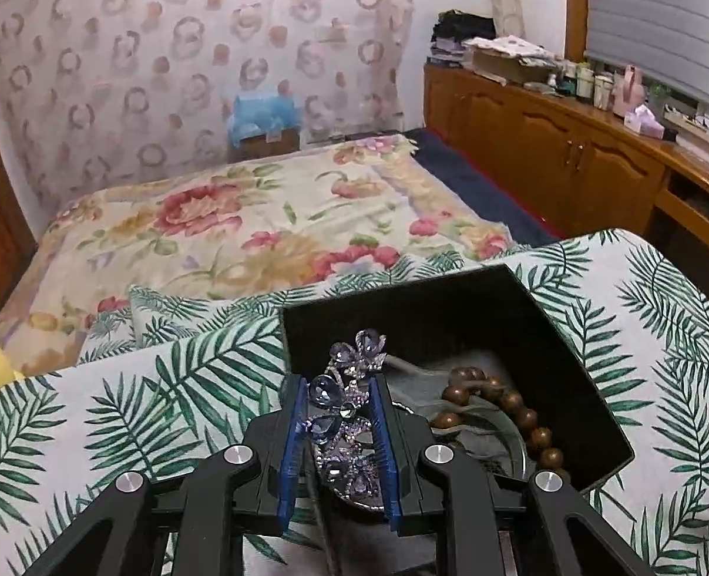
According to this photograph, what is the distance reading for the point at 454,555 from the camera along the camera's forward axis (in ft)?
0.16

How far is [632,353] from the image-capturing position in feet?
0.68

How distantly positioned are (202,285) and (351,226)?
0.37m

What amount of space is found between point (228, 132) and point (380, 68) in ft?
3.01

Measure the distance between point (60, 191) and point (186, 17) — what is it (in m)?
1.16

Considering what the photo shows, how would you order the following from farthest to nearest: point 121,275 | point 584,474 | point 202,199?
point 202,199, point 121,275, point 584,474

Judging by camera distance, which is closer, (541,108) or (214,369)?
(214,369)

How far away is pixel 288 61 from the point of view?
1618mm

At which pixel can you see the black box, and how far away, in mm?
(598, 400), 127 mm

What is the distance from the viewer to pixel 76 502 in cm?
13.3

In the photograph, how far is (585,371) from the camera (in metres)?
0.14

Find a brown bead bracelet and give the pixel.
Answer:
[522, 418]

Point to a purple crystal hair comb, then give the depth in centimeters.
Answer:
(344,413), 12.0 centimeters

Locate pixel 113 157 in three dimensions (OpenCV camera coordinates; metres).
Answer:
(-1.280, -0.709, 1.527)

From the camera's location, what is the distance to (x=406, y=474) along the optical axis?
74 millimetres

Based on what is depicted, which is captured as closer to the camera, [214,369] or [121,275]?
[214,369]

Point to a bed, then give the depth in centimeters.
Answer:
(245, 224), 88.5 centimeters

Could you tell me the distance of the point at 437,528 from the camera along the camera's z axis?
2.51 inches

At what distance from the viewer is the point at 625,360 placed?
20.4cm

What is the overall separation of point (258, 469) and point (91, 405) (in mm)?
188

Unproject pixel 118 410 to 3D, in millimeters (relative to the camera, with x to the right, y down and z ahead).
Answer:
(-147, 77, 182)
